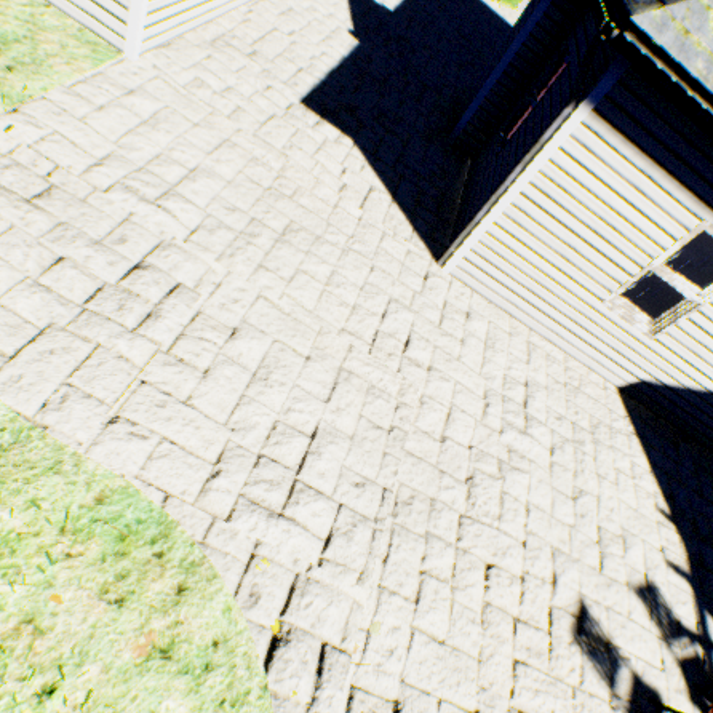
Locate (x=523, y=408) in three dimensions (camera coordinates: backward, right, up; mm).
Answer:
(-6659, 2223, -707)

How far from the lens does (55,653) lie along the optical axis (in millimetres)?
2991

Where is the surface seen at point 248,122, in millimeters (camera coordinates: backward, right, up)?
(-7380, -1459, 3172)

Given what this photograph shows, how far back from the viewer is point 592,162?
618cm

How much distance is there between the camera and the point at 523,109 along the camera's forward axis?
8786 millimetres

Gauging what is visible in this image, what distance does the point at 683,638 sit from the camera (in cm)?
558

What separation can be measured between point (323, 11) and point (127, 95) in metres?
6.45

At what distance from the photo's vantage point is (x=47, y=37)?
6.35 meters

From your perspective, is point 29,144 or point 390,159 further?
point 390,159

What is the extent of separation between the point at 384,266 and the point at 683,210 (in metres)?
3.70

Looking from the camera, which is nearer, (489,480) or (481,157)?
(489,480)

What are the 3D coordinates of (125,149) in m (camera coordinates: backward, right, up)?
(-5.87, -2.50, 2.22)

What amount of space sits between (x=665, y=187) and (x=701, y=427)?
4.34m

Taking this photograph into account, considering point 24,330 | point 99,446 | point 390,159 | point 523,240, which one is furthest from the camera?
point 390,159

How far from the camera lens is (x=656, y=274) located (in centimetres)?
686

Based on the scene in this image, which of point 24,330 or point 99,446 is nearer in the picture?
point 99,446

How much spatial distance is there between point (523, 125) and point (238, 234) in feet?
15.7

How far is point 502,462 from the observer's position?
5.85 m

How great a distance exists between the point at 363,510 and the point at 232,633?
1541mm

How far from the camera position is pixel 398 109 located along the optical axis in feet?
33.5

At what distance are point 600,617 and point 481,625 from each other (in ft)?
5.46

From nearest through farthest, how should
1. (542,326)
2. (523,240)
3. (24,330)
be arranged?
(24,330) → (523,240) → (542,326)

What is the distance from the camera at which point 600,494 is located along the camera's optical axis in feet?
20.9
